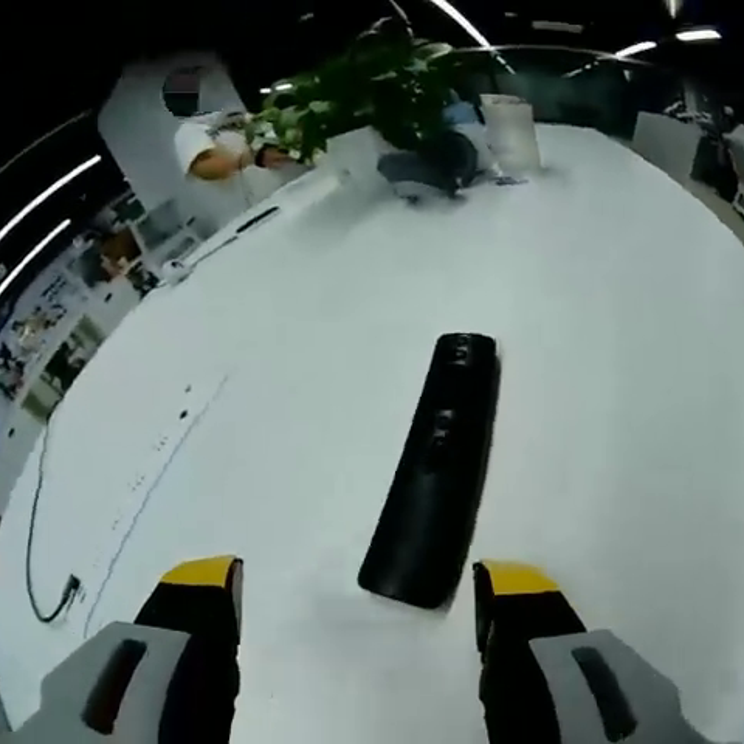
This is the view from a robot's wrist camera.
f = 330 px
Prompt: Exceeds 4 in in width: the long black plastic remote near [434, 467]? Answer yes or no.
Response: no

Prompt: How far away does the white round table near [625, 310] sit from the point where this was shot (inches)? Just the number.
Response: 6.9

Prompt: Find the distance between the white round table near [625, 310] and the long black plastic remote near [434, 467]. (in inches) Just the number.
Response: 7.3

